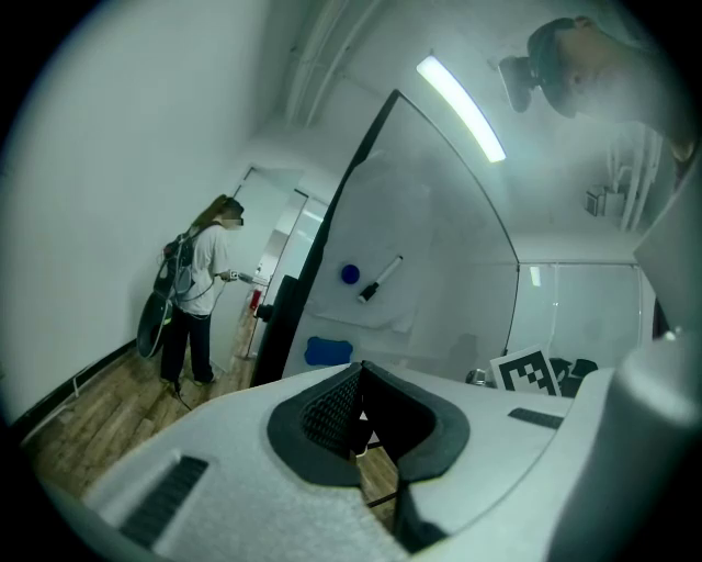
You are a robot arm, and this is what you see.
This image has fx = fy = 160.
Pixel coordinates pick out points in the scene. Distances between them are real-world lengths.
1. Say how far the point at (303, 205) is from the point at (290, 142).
1.1 meters
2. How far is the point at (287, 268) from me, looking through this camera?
2.2 meters
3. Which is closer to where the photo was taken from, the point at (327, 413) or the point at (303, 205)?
the point at (327, 413)
